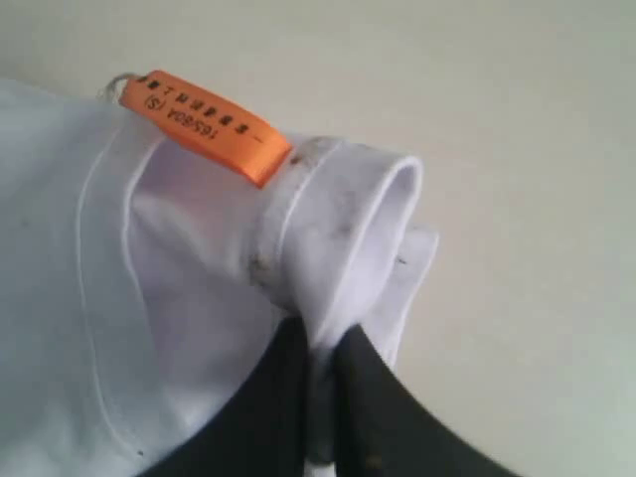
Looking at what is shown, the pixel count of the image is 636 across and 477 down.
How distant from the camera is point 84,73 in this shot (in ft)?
0.761

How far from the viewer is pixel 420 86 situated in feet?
0.772

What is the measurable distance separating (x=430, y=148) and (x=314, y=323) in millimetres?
147

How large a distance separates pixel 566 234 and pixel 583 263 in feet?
0.049

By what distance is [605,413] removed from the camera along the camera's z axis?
8.44 inches

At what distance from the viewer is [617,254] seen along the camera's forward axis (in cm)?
22.5

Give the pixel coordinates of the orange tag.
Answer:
[204,124]

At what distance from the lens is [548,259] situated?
223mm

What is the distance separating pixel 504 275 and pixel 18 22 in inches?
10.10

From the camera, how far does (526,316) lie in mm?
219

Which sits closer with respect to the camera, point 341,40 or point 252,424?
point 252,424

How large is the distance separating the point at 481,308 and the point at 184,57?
0.181m

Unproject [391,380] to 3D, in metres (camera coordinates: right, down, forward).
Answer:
(0.013, 0.029, 0.088)

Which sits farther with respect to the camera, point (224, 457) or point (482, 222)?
point (482, 222)

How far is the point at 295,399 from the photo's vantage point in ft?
0.270

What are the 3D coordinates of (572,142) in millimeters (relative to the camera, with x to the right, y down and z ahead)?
(121, -37, 233)

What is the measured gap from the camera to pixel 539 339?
0.218m

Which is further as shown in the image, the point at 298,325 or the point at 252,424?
the point at 298,325
